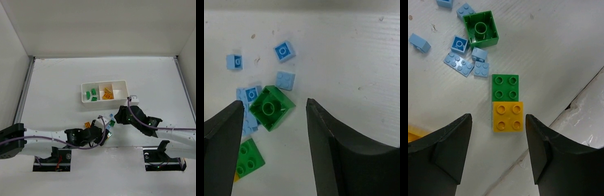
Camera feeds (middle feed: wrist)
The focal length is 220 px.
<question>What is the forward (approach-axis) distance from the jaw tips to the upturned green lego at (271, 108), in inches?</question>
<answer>About 1.4 inches.</answer>
